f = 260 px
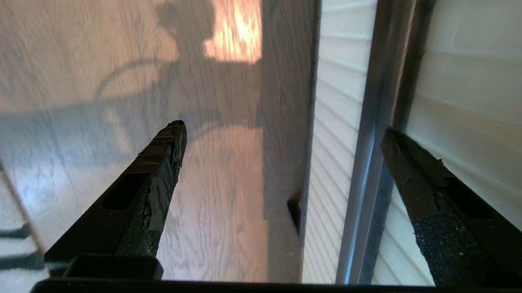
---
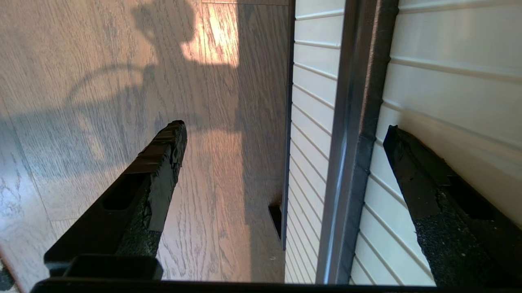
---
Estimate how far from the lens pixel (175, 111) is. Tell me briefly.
The camera sees pixel (175, 111) at a depth of 38.6 cm.
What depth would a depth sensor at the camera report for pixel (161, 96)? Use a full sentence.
From the viewpoint of this photo, pixel (161, 96) is 37.4 cm away.
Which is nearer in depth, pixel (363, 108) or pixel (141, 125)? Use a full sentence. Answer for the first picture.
When pixel (363, 108) and pixel (141, 125) are compared by distance to the camera, the closer is pixel (363, 108).
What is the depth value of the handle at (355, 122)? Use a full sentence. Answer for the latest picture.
In camera coordinates, the handle at (355, 122) has a depth of 14.2 cm.
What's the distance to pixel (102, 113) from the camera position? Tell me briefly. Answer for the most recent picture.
In camera coordinates, pixel (102, 113) has a depth of 36.6 cm.
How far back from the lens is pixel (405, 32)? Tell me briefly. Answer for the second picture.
From the lens, pixel (405, 32) is about 11.6 cm away.
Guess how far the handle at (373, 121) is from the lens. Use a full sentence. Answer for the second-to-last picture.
The camera is separated from the handle at (373, 121) by 15.4 cm.
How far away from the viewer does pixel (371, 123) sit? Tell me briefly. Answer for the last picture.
The z-distance from the camera to pixel (371, 123) is 14.0 cm.
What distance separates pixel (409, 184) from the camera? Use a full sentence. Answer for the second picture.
Relative to the camera, pixel (409, 184) sits at a depth of 10.2 cm.
